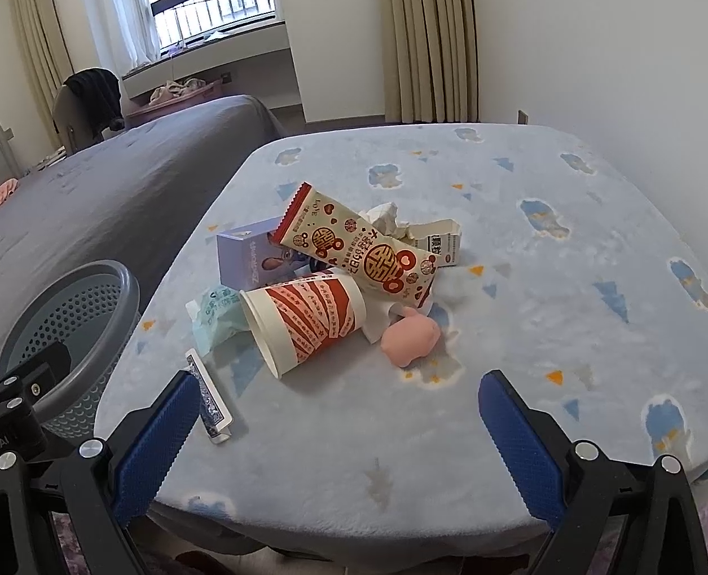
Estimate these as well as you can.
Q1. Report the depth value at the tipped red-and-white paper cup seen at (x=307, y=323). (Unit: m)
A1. 0.236

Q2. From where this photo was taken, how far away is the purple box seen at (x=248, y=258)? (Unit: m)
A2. 0.251

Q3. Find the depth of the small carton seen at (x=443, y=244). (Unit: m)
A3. 0.318

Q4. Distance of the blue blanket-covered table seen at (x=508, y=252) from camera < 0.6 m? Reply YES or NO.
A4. YES

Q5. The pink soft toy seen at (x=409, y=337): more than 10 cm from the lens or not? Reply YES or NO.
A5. YES

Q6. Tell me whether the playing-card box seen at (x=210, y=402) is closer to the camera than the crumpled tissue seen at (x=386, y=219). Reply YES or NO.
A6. YES

